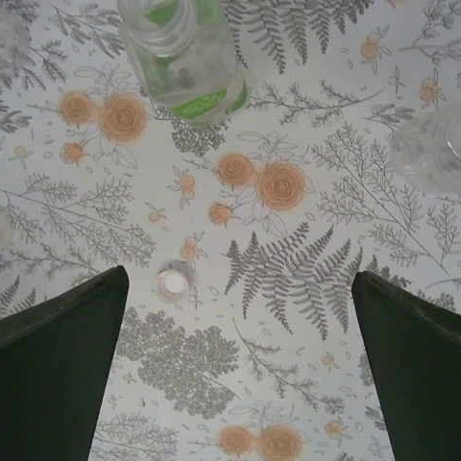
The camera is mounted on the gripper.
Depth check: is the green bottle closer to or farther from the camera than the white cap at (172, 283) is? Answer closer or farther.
closer
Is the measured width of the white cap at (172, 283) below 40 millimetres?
yes
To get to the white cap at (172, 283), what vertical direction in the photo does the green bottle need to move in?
down
